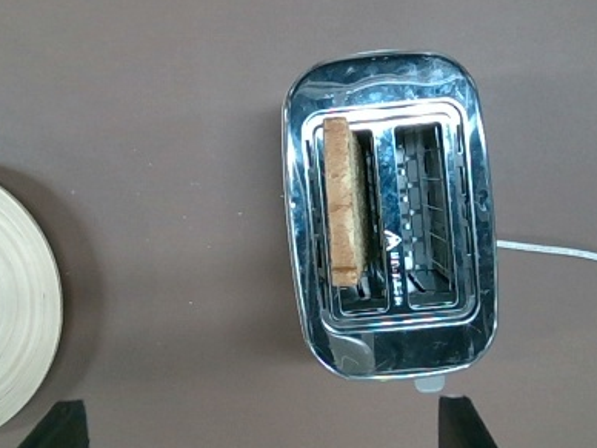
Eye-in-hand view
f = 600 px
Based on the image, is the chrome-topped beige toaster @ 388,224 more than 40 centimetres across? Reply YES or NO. NO.
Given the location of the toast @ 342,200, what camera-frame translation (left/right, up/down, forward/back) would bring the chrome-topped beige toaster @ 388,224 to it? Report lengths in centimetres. Left by 3.7 centimetres, up by 1.8 centimetres, back by 4.2 centimetres.
